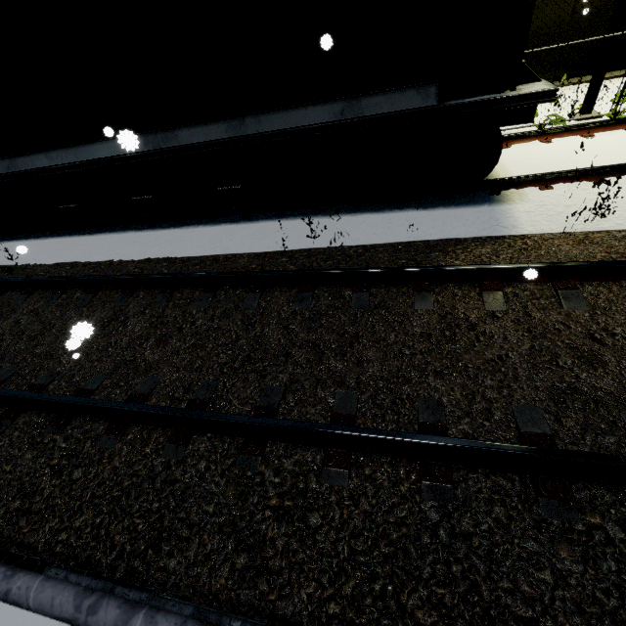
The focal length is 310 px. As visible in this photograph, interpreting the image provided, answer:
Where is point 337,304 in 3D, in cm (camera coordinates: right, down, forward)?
(30, -10, 381)

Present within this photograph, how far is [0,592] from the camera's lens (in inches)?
18.4

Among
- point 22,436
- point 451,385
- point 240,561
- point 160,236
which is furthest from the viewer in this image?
point 160,236

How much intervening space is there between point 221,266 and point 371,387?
3.23 m

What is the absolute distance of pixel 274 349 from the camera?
3.46 m

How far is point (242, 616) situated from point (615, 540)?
229cm

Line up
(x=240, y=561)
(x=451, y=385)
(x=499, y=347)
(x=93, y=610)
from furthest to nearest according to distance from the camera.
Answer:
(x=499, y=347) > (x=451, y=385) > (x=240, y=561) > (x=93, y=610)

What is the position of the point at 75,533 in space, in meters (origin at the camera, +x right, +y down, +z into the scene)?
(-1.90, 1.76, 2.50)

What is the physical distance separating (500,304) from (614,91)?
9.64 meters

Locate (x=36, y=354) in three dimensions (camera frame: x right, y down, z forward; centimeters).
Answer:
(-368, 55, 417)

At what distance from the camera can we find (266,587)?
205 centimetres

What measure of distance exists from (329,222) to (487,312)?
300cm

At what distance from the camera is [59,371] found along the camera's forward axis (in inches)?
151

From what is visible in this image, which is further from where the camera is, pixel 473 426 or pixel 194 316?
pixel 194 316

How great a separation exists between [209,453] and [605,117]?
10131 mm

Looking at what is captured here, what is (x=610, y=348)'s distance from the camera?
2756 mm

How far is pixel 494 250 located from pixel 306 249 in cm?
266

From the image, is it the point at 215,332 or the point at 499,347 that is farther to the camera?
the point at 215,332

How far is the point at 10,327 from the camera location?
479 centimetres

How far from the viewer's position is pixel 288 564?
82.6 inches

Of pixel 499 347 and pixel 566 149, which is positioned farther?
pixel 566 149

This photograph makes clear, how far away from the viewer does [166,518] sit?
243 cm

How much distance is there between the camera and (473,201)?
194 inches
